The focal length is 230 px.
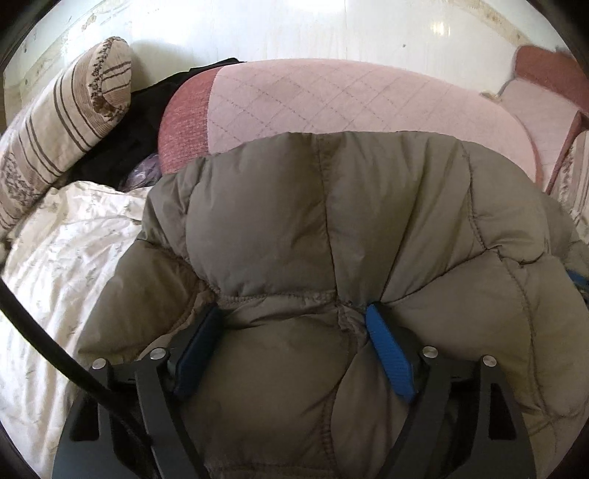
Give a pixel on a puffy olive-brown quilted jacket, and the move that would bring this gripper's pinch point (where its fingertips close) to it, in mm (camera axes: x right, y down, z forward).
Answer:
(331, 221), offset (18, -47, -24)

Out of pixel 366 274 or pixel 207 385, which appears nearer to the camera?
pixel 207 385

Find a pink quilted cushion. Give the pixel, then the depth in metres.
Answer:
[331, 100], 0.224 metres

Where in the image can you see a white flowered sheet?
(74, 258)

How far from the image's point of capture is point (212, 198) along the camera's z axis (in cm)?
10.8

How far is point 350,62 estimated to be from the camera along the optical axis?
0.245 m

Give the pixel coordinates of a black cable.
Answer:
[36,331]

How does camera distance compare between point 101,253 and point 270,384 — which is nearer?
point 270,384

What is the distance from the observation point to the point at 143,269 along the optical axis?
10.9 cm

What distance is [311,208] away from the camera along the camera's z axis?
104 millimetres

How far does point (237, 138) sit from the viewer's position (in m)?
0.236

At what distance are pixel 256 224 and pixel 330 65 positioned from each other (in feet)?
0.931

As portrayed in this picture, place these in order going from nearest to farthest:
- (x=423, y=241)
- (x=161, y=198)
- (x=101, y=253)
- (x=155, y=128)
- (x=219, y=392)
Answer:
(x=219, y=392), (x=423, y=241), (x=161, y=198), (x=101, y=253), (x=155, y=128)

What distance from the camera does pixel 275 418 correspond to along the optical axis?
0.072 m

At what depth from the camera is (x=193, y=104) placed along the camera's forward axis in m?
0.236

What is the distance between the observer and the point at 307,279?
0.109 meters

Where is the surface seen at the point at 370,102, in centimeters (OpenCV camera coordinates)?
(9.4, -17.6, 22.4)

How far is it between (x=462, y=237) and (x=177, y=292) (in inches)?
6.32

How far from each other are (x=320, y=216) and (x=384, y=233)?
32 millimetres

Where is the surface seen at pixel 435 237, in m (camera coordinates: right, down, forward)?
(0.072, -0.005, 0.100)

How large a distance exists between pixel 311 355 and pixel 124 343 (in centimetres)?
9.4
